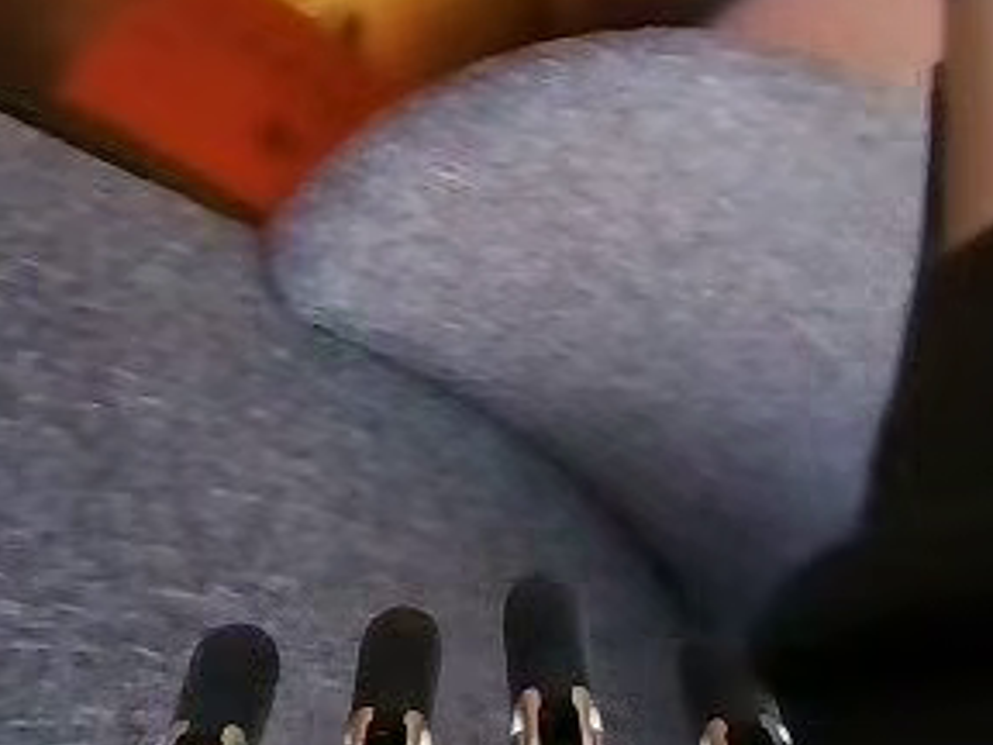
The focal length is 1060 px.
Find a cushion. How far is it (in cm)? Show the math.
Position in the image: (636, 239)
Opposite edges: (523, 428), (799, 62)
Span in pixels = √((799 − 523)² + (428 − 62)²) = 458 px
Physical span ≈ 27.6 cm
Distance = focal length × physical span / span in pixels = 1060 × 27.6 / 458 = 63.9 cm
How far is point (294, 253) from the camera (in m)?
0.575
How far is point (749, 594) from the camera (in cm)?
74.8
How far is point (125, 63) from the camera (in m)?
1.087
